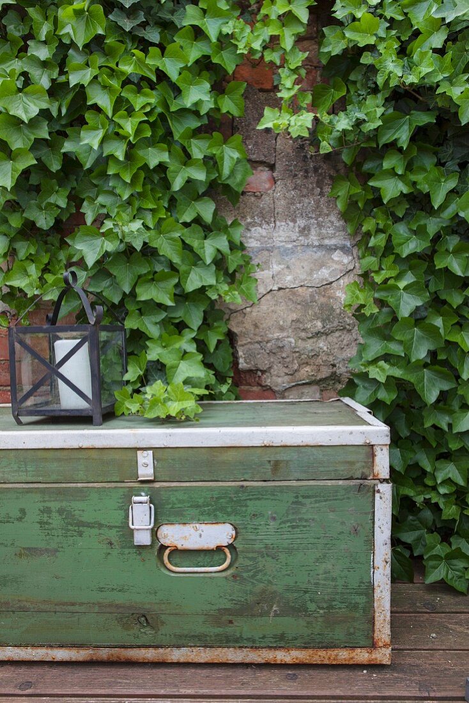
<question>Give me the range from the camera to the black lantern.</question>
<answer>1.38m</answer>
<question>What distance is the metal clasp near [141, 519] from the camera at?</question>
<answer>1.28m</answer>
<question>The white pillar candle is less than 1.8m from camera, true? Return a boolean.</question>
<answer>true</answer>
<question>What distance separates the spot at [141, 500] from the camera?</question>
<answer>1.28m</answer>
